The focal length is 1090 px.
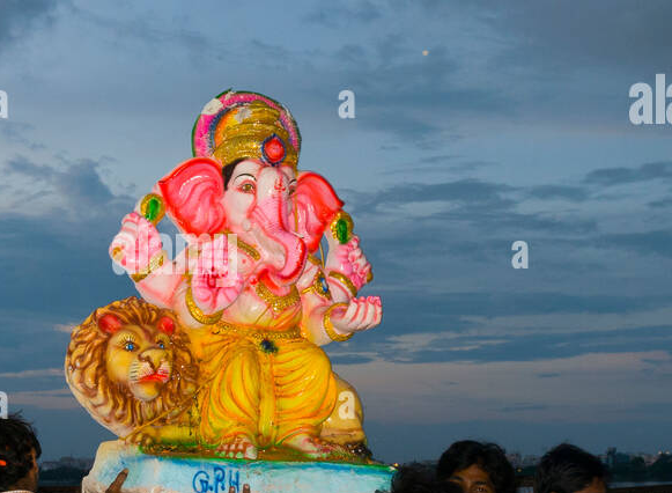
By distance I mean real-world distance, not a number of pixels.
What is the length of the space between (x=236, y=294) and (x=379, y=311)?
25.5 inches

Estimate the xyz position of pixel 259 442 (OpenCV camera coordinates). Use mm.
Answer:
(-263, 679, 3760)

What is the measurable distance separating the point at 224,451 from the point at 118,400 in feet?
1.34

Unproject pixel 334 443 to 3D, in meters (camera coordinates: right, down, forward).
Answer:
(-0.01, 0.70, 3.88)

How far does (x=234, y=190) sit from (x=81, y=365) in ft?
2.94

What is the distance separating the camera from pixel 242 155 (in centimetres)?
421

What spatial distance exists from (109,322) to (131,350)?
0.44 ft

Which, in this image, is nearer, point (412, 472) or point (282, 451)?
point (412, 472)

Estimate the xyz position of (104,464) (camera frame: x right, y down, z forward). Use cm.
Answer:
(-81, 76, 373)

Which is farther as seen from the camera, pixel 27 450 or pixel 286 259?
pixel 286 259

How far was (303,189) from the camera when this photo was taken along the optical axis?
4270mm

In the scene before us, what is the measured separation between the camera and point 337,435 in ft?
12.8

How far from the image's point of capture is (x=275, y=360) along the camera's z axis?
155 inches

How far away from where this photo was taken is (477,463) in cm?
385

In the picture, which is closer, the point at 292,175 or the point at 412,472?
the point at 412,472

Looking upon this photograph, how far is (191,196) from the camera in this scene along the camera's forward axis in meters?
4.05

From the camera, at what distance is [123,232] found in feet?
13.2

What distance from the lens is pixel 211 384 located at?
382 centimetres

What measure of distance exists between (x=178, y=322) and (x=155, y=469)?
674mm

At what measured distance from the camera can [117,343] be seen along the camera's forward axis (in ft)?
12.1

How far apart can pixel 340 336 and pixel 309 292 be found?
0.69ft
